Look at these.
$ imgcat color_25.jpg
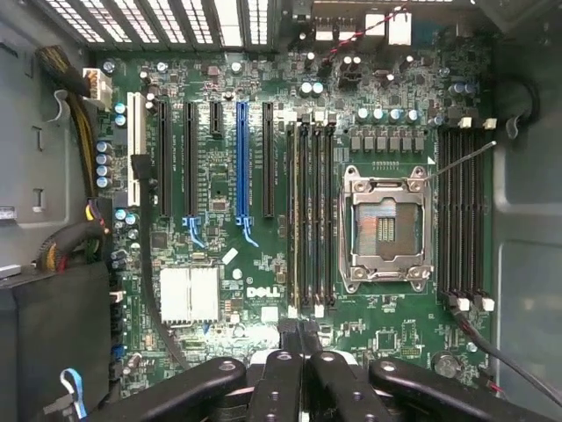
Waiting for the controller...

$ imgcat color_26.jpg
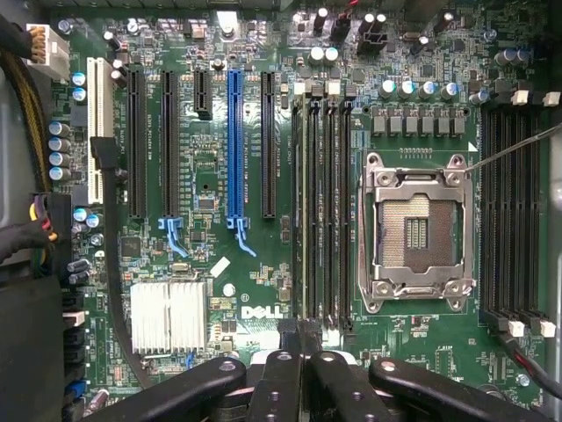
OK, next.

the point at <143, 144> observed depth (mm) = 216
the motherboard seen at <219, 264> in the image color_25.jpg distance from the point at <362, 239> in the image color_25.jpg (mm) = 117
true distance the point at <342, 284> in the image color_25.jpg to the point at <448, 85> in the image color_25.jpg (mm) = 189
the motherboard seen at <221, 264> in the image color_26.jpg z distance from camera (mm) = 221
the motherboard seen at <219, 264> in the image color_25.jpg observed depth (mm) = 280
